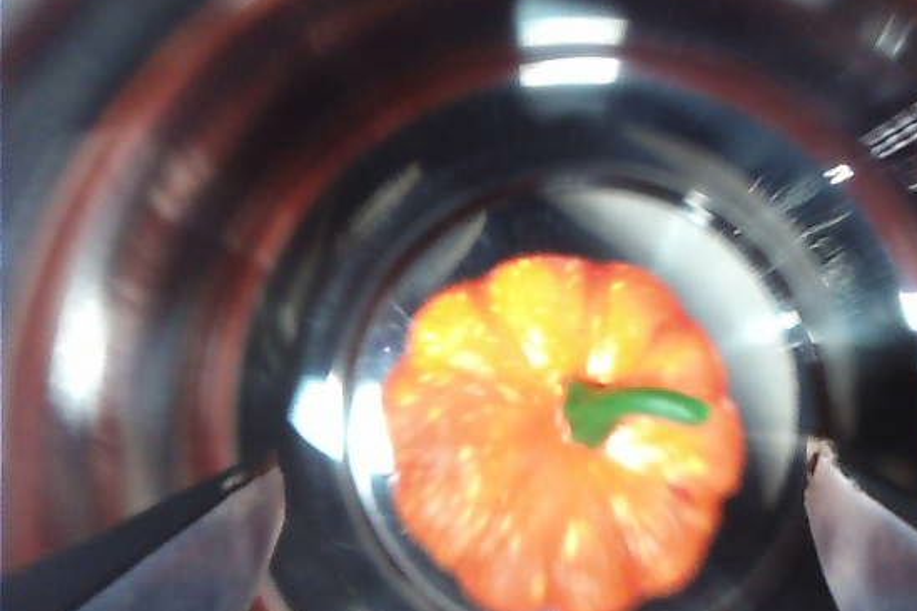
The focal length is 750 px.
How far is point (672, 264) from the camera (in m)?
0.224
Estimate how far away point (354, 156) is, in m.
0.187
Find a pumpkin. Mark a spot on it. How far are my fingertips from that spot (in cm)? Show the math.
Where the fingertips would meet: pixel (547, 471), depth: about 13.4 cm
Pumpkin: pixel (562, 416), depth: about 14.5 cm
Forward = object depth - fingertip depth = 14.5 - 13.4 = 1.1 cm
Right of the fingertips: about 0.3 cm
Down from the fingertips: about -0.9 cm
Distance = sqrt(forward^2 + right^2 + down^2) = sqrt(1.1^2 + 0.3^2 + (-0.9)^2) = 1.5 cm
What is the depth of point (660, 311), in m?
0.148
